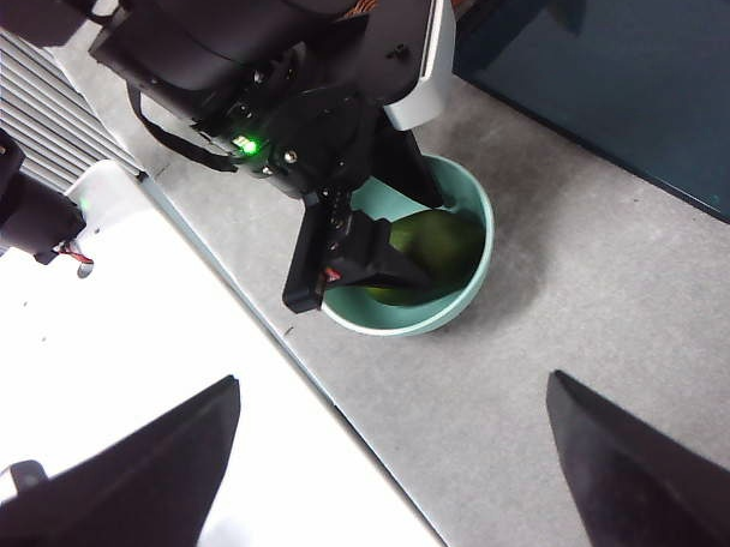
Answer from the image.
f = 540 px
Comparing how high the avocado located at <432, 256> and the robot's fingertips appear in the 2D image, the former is higher.
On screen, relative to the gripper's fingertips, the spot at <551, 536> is lower.
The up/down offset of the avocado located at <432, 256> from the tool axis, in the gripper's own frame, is 4.1 centimetres down.
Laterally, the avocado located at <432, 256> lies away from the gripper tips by 2.3 centimetres to the right.
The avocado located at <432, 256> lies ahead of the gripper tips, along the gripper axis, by 19.4 centimetres.
